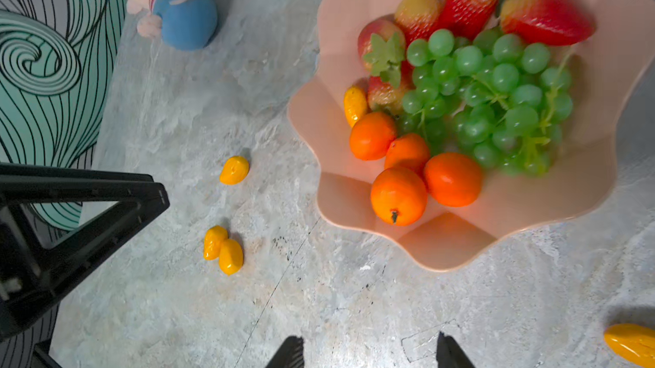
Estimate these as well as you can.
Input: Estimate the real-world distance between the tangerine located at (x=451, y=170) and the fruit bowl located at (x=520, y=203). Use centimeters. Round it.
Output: 5 centimeters.
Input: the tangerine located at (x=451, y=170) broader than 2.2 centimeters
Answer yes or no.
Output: Yes.
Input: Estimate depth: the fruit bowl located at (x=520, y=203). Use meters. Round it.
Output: 0.20 meters.
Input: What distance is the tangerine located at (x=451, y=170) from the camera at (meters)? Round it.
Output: 0.20 meters.
